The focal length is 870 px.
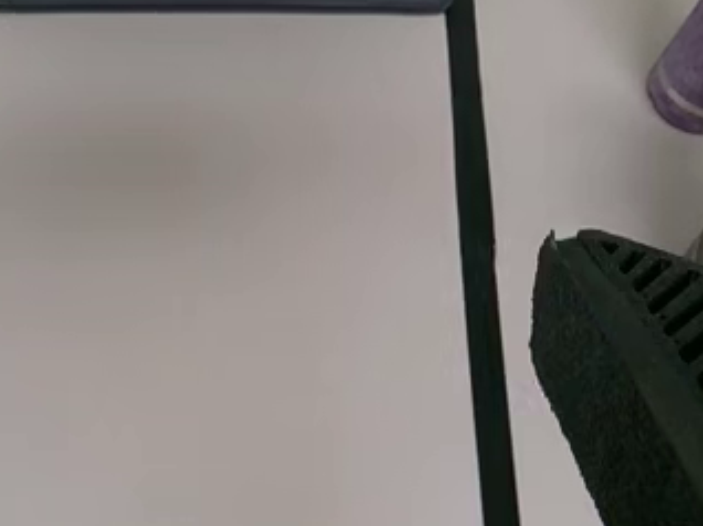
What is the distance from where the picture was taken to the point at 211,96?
50.1 cm

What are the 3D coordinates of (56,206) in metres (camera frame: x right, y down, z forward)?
(-0.162, -0.031, 0.468)

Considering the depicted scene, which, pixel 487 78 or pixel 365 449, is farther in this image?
pixel 487 78

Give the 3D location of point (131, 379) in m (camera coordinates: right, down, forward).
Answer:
(-0.111, 0.058, 0.437)

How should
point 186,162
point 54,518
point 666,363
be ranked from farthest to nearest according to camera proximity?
point 186,162 → point 54,518 → point 666,363

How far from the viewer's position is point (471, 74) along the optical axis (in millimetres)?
521

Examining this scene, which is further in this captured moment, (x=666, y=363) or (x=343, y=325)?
(x=343, y=325)

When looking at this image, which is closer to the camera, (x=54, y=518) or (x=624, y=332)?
(x=624, y=332)

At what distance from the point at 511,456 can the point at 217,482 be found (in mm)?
144

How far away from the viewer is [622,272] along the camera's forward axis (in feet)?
0.344

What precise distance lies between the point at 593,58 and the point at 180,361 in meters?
0.306

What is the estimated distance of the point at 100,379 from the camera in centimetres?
43.6

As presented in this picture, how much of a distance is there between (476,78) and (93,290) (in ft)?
0.832

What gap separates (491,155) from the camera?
1.644 feet

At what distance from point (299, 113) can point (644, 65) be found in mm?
214

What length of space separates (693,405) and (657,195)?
444mm

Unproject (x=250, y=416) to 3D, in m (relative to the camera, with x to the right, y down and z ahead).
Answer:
(-0.050, 0.076, 0.435)

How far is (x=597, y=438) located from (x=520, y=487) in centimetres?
35.4

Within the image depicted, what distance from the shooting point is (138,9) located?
0.514 m

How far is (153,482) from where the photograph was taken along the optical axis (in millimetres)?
420

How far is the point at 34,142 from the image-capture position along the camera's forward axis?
48.1 cm

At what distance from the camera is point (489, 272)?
47.4 cm

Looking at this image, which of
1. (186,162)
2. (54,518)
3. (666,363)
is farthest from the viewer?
(186,162)
